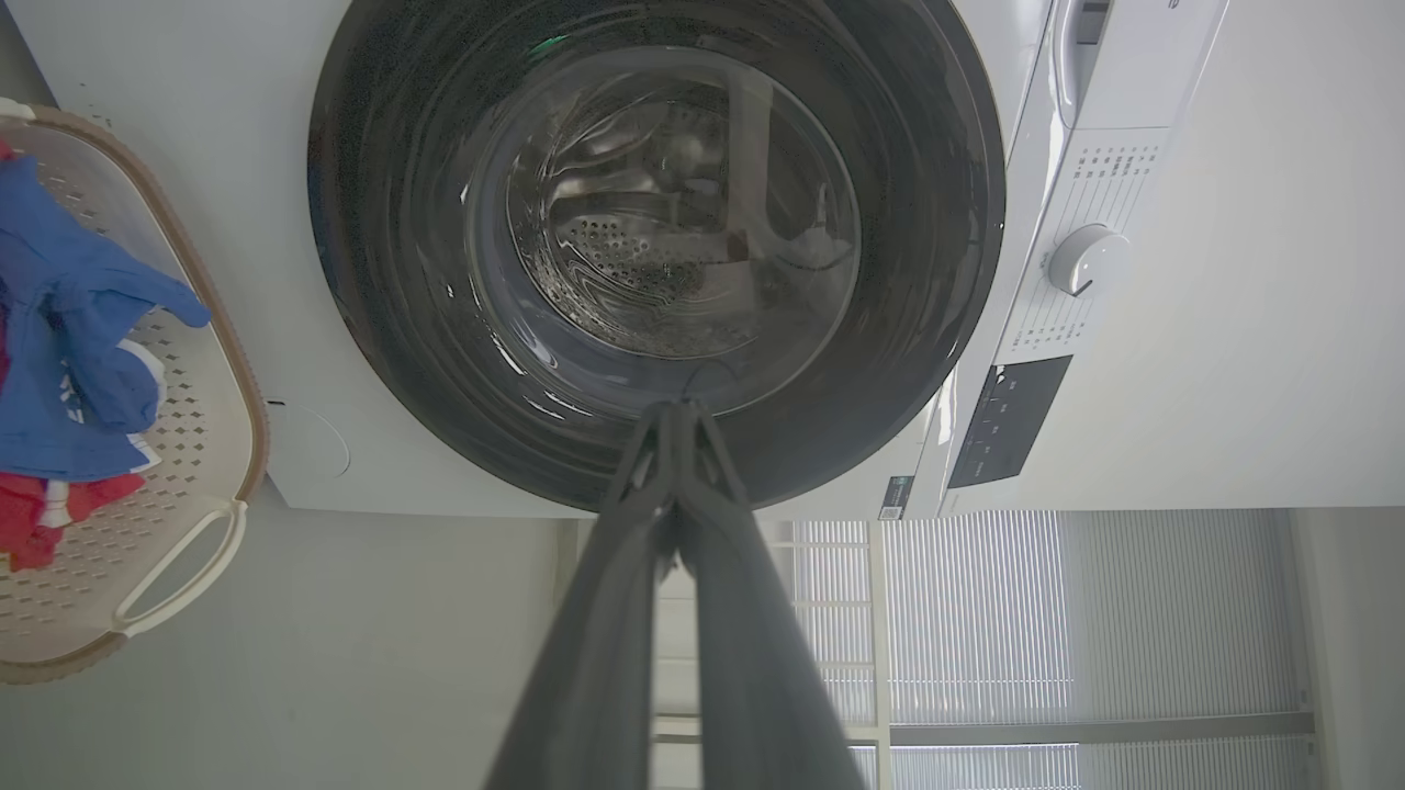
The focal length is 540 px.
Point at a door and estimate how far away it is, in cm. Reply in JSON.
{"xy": [374, 284], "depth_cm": 40.4}
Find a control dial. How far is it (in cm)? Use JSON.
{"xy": [1086, 259], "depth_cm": 42.2}
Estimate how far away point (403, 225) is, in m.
0.387
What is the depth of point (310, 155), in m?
0.358
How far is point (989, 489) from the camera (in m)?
0.584
